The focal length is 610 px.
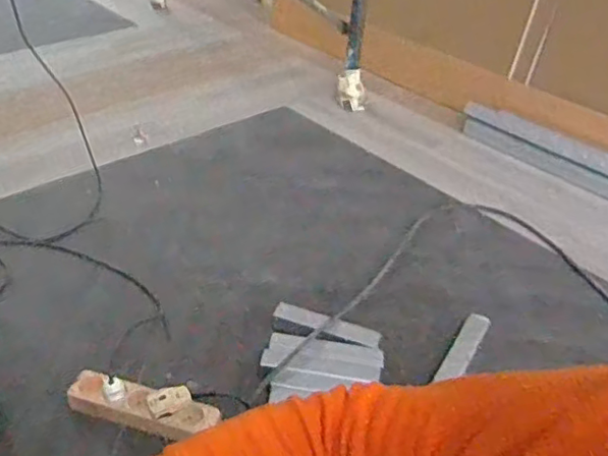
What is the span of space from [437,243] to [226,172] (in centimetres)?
57.2

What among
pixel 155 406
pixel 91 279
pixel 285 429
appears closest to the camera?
pixel 285 429

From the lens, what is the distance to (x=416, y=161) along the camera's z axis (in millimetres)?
1803

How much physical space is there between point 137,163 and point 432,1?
1.082m

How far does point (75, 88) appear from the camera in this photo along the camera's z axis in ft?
6.560

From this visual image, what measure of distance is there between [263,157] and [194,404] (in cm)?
87.4

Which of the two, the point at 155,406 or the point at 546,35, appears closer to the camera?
the point at 155,406

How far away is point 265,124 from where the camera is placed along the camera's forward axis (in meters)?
1.791

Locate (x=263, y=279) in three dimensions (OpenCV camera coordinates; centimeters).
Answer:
(-8.7, 11.0, 129.3)

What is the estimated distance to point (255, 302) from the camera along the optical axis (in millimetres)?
1218

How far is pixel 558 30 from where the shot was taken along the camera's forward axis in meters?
1.763

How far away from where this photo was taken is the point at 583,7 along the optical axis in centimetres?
171.0

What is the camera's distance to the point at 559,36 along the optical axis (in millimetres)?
1766

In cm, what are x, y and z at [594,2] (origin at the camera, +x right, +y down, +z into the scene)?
(77.4, -60.1, 168.9)

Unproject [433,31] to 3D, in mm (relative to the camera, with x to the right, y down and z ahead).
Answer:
(412, -629, 1998)

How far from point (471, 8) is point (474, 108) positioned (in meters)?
0.337

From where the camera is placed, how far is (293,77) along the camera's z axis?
2.228 m

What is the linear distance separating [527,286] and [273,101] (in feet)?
3.751

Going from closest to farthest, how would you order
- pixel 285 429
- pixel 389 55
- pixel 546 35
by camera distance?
1. pixel 285 429
2. pixel 546 35
3. pixel 389 55

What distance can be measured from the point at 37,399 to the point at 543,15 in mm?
1625

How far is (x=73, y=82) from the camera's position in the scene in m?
1.994

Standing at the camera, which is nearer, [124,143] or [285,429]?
[285,429]
